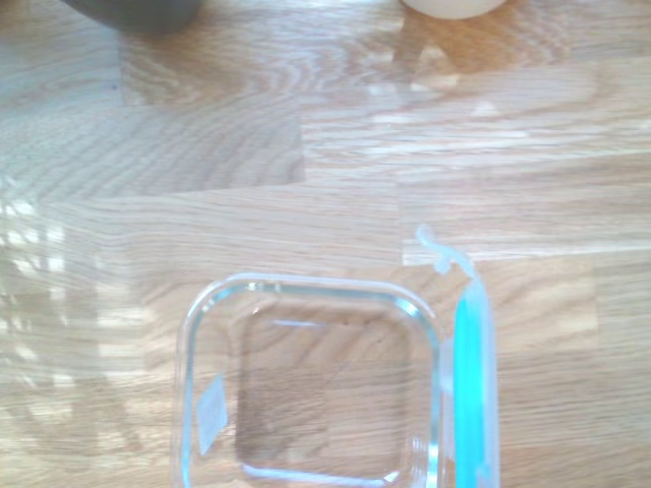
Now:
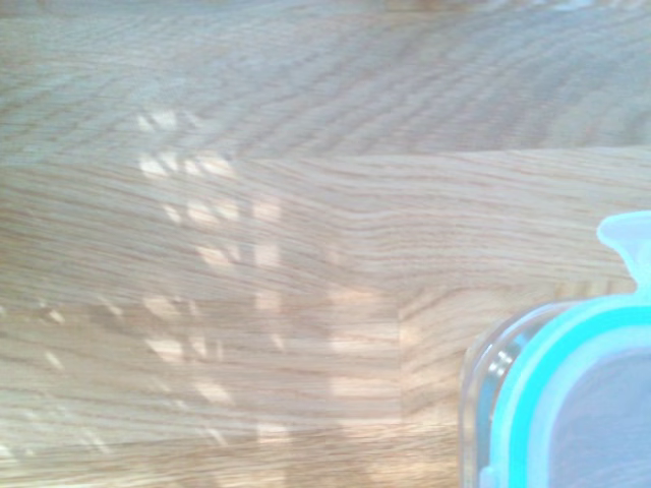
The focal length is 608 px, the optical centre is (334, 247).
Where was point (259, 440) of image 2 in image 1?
[55, 385]
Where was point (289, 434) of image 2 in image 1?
[73, 381]
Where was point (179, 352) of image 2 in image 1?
[5, 327]
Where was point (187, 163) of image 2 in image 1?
[7, 208]
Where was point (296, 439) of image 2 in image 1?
[78, 385]
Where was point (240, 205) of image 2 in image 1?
[39, 233]
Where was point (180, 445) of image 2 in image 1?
[8, 387]
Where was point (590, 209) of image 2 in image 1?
[264, 227]
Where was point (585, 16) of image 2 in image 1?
[254, 99]
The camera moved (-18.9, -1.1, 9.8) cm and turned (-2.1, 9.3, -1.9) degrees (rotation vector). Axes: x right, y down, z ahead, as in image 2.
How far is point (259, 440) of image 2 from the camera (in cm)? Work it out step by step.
Match in image 1: (55, 385)
Lens distortion: small
Without the rotation = (55, 385) rotated by (2.1, -9.3, 1.9) degrees = (-77, 362)
Parallax in x = -77 − 259 = -336 px
Pixels from centre = -77 − 334 = -411 px
Depth = (focal length × move right − pixels from centre × move ahead) ÷ parallax = (608 × (-18.9) − (-411) × 9.8) ÷ (-336) = (-11491.2 − (-4027.8)) ÷ (-336) = -7463.4 ÷ (-336) = 22.2 cm
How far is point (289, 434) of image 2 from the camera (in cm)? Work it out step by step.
Match in image 1: (73, 381)
Lens distortion: small
Without the rotation = (73, 381) rotated by (2.1, -9.3, 1.9) degrees = (-56, 358)
Parallax in x = -56 − 289 = -345 px
Pixels from centre = -56 − 334 = -390 px
Depth = (focal length × move right − pixels from centre × move ahead) ÷ parallax = (608 × (-18.9) − (-390) × 9.8) ÷ (-345) = (-11491.2 − (-3822)) ÷ (-345) = -7669.2 ÷ (-345) = 22.2 cm
